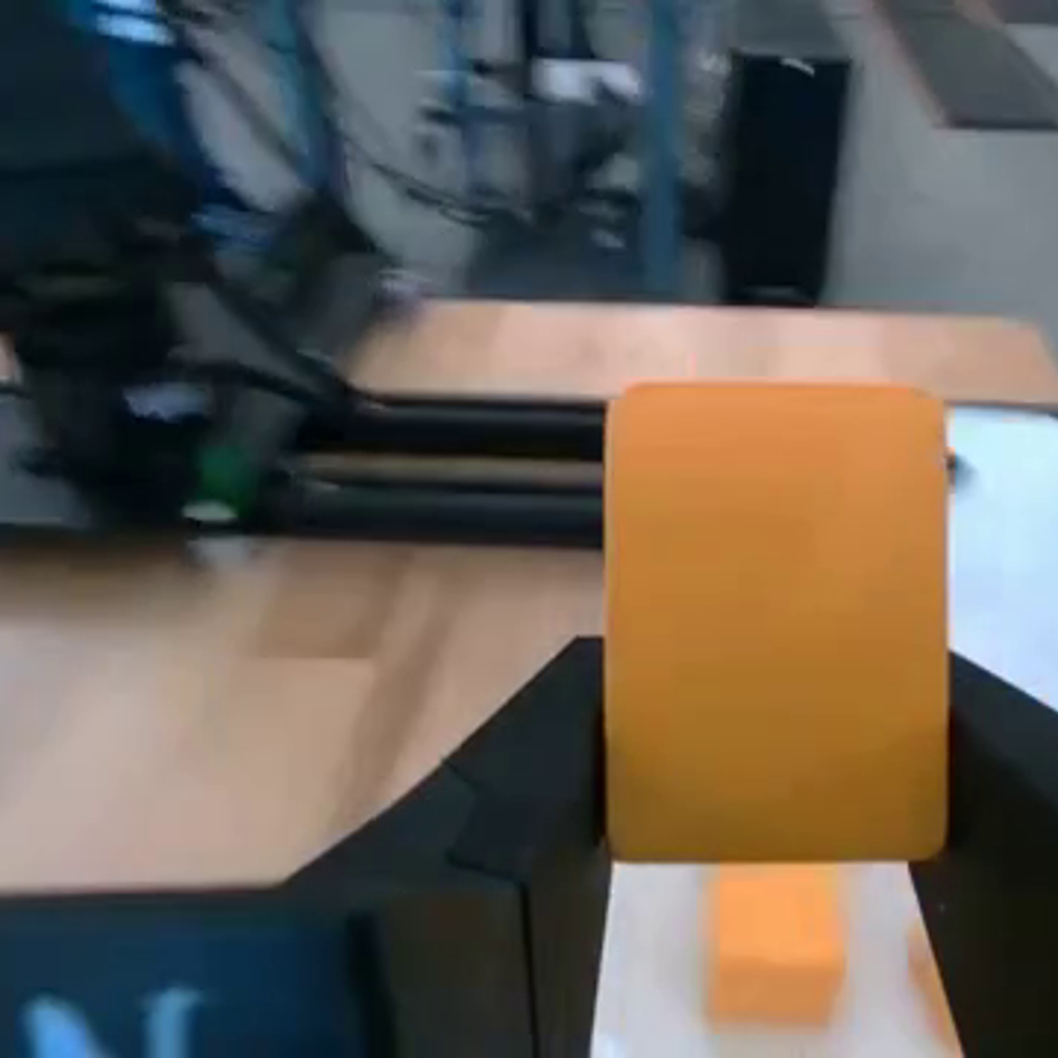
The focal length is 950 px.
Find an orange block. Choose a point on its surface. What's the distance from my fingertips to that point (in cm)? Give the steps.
Where the fingertips would meet: pixel (761, 690), depth ~ 10.9 cm
Orange block: pixel (774, 953), depth ~ 21.8 cm
Forward = object depth - fingertip depth = 21.8 - 10.9 = 10.9 cm
Right of the fingertips ~ 1.4 cm
Down from the fingertips ~ 8.0 cm
Distance = sqrt(forward**2 + right**2 + down**2) = sqrt(10.9**2 + 1.4**2 + 8.0**2) = 13.6 cm
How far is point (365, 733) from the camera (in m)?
0.300
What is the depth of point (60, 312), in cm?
31.0
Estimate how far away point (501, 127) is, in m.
2.099
